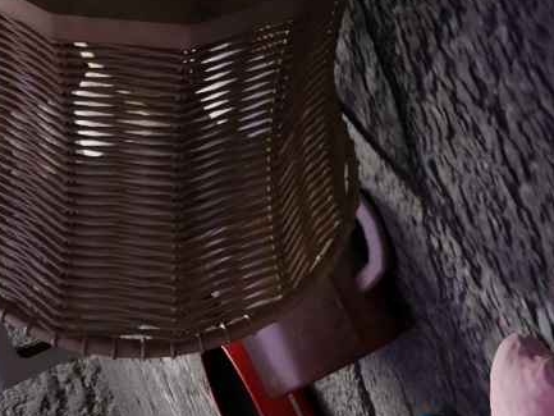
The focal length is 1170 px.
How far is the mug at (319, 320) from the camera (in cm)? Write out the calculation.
Endpoints: (388, 242), (258, 389)
Real span ≈ 11.5 cm
Span in the image = √((388 - 258)² + (389 - 242)²) = 196 px
Depth = focal length · real span / span in the image = 1170 · 11.5 / 196 = 68.6 cm
